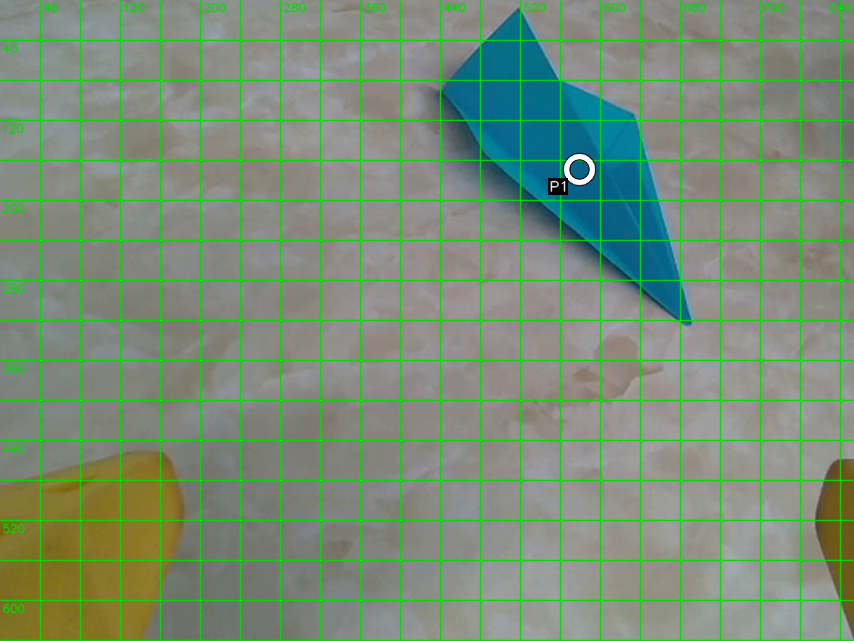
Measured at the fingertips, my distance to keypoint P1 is 27.0 cm.
